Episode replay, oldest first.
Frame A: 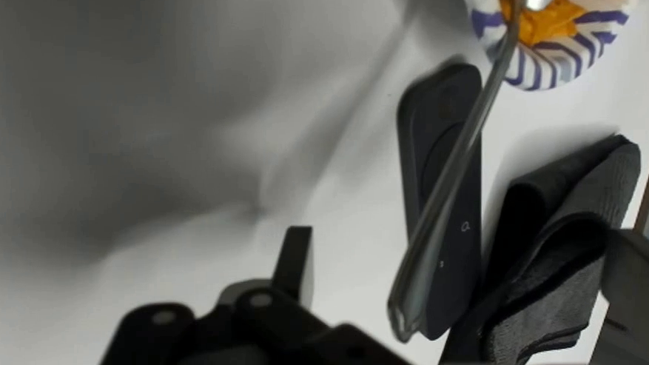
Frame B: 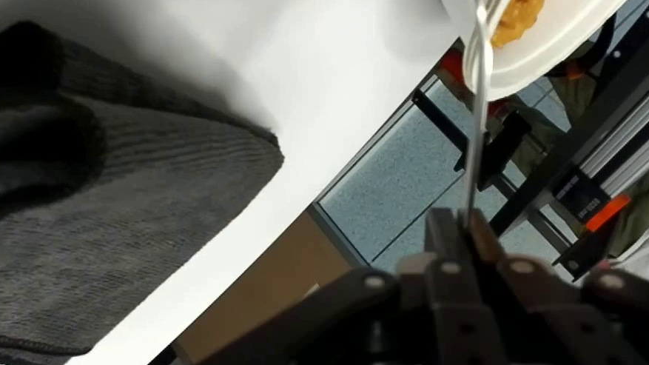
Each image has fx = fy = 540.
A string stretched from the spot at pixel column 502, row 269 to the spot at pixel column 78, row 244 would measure 17.4 centimeters.
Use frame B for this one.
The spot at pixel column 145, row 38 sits 18.4 centimeters from the camera.
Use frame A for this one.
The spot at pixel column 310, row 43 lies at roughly 16.8 centimeters from the camera.
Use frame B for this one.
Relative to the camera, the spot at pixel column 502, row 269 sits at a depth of 12.6 centimeters.
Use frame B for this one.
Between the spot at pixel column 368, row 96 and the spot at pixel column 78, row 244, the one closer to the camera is the spot at pixel column 78, row 244.
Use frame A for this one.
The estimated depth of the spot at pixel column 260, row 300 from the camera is 11.4 centimeters.
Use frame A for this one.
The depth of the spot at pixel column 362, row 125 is 19.7 centimeters.
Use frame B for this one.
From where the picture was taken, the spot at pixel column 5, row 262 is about 21.0 centimeters away.
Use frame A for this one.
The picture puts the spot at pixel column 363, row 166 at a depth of 20.4 centimeters.
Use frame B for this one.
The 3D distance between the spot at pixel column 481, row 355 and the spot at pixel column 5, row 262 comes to 18.9 centimeters.
